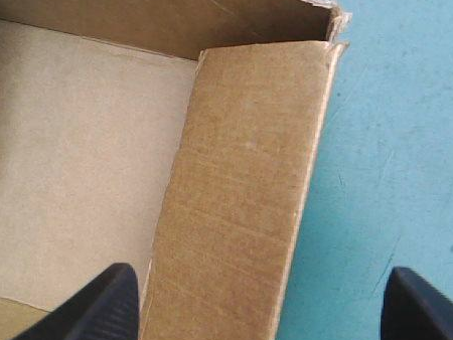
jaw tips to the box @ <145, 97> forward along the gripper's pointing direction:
8.0 in
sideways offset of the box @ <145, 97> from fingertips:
2.8 in left
